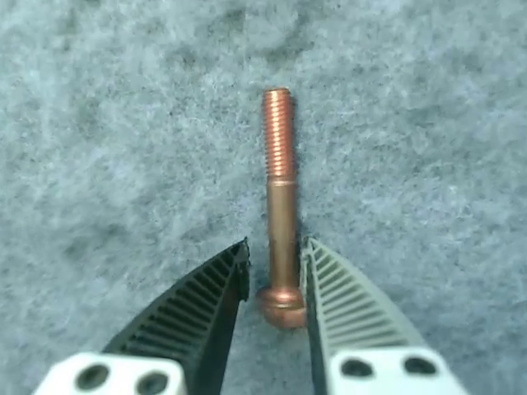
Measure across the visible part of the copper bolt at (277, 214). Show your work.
Real size ≈ 7.7 cm
Edges: (271, 88), (283, 328)
Apparent size = √((283 − 271)² + (328 − 88)²) = 240 px
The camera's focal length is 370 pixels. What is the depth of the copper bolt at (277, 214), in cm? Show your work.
Depth = focal length × real size ÷ apparent size = 370 × 7.7 ÷ 240 = 11.9 cm
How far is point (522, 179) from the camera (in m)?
0.124
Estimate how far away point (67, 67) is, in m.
0.119
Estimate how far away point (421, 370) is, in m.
0.075
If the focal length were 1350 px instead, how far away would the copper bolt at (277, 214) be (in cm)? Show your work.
Depth = focal length × real size ÷ apparent size = 1350 × 7.7 ÷ 240 = 43.3 cm
